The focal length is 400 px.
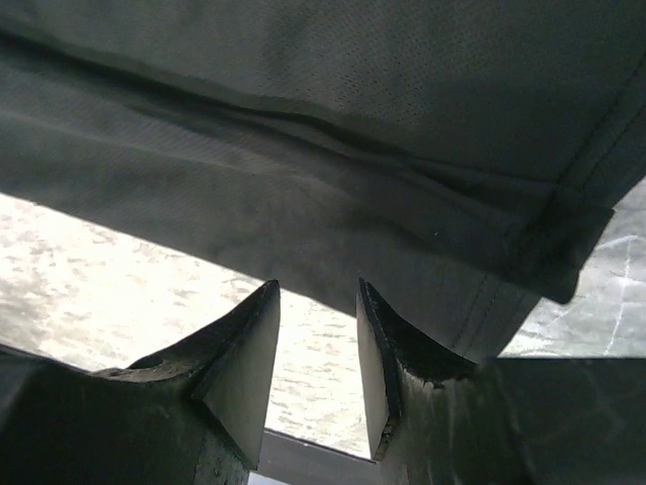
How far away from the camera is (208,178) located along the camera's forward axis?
0.567 feet

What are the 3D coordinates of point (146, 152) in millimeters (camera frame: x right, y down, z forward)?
(-80, -39, 172)

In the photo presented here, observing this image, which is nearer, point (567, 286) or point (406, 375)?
point (406, 375)

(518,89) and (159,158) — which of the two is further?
(159,158)

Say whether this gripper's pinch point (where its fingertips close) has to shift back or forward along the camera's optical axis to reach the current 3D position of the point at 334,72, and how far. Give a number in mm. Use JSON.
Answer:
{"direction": "back", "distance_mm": 21}

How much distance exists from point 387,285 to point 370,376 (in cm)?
8.7

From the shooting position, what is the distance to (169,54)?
14.0 centimetres

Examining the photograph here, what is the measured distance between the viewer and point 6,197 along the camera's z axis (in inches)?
8.96

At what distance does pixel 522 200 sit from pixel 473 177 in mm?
18

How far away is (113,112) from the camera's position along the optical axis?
15.6 cm

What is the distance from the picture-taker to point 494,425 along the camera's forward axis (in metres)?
0.033

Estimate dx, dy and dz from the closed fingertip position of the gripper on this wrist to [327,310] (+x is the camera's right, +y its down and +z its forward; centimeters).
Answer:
(0.3, 1.9, 6.2)

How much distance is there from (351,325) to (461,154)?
11.4cm

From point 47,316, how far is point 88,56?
261 mm

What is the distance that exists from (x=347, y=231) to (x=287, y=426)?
23.2 cm

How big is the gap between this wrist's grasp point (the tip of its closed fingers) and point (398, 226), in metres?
0.041

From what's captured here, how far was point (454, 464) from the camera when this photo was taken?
0.044 metres

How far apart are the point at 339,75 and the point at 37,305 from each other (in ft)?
1.050

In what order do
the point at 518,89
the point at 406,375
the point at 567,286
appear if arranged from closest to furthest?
the point at 406,375 < the point at 518,89 < the point at 567,286

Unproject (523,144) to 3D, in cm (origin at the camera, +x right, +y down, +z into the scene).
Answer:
(6.1, -3.1, 12.6)

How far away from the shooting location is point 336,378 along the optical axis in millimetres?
254

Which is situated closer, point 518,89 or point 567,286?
point 518,89

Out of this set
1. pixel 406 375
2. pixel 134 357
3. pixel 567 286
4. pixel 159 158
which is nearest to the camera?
pixel 406 375

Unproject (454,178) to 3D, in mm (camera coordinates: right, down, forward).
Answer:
(43, -22, 139)

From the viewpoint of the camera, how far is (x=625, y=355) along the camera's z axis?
17.2 centimetres

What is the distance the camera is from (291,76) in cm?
13.3

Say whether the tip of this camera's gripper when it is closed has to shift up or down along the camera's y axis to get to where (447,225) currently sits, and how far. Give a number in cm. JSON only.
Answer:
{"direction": "up", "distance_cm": 2.4}
